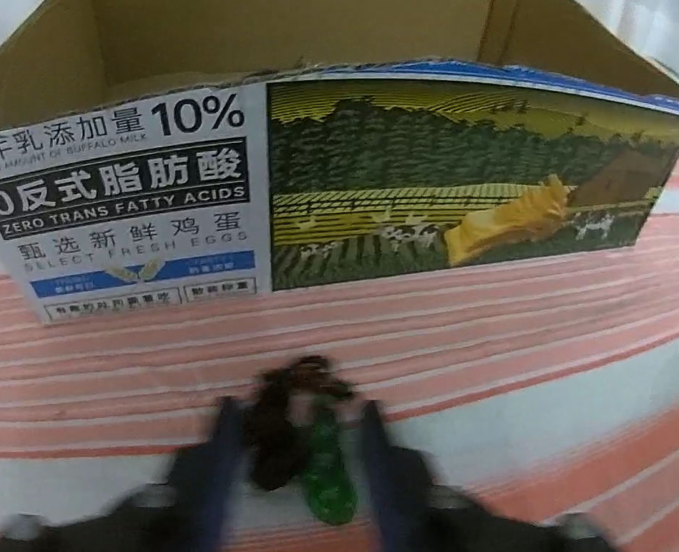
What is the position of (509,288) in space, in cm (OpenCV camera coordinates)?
(6.8, 0.4, 16.9)

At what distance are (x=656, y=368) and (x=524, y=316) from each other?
68mm

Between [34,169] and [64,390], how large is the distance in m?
0.073

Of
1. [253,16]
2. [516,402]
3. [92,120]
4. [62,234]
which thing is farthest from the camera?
[253,16]

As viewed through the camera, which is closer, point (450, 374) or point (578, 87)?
point (578, 87)

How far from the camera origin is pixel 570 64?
0.225 m

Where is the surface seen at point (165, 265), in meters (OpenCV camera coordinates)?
(-0.054, -0.004, 0.132)

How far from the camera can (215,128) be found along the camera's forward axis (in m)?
0.101

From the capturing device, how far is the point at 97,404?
0.396 feet

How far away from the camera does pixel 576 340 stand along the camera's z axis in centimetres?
15.6

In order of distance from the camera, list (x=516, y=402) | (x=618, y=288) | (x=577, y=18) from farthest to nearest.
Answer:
(x=577, y=18), (x=618, y=288), (x=516, y=402)

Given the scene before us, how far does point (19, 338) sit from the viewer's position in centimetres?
13.2

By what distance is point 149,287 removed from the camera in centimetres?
13.8

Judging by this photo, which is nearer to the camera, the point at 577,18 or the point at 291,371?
the point at 291,371

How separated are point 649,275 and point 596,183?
0.076 meters

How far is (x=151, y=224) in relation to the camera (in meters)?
0.118

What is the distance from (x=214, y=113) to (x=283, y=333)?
76 mm

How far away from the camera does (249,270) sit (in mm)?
144

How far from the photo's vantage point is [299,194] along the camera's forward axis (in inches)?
4.90

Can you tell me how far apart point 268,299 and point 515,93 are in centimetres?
10.5

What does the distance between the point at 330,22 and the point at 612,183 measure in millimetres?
207

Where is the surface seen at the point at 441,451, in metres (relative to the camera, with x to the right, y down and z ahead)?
(0.031, 0.052, 0.123)

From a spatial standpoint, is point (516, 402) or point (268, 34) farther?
point (268, 34)
